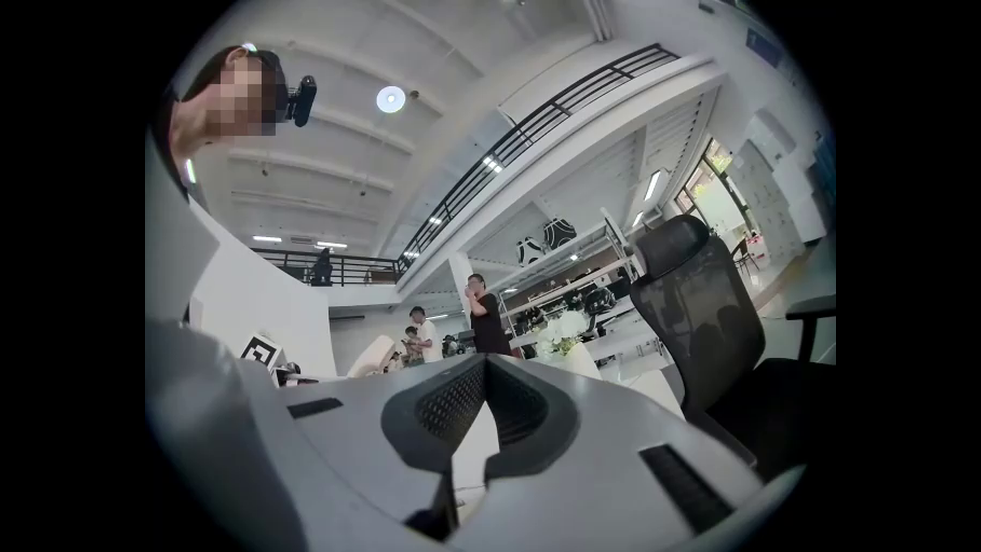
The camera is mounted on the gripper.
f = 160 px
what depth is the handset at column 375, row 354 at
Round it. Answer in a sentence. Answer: The camera is separated from the handset at column 375, row 354 by 0.2 m.
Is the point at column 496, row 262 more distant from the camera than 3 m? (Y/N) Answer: Y
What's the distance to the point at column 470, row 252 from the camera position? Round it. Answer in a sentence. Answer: The point at column 470, row 252 has a depth from the camera of 3.4 m.
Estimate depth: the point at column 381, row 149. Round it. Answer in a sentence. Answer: The z-distance from the camera to the point at column 381, row 149 is 3.5 m.
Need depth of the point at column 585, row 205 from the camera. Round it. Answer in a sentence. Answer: The distance between the lens and the point at column 585, row 205 is 2.8 m.
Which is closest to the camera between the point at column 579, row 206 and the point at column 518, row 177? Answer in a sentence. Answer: Out of the point at column 579, row 206 and the point at column 518, row 177, closest to the camera is the point at column 518, row 177.
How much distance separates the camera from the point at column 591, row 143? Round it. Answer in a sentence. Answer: The z-distance from the camera to the point at column 591, row 143 is 1.3 m.
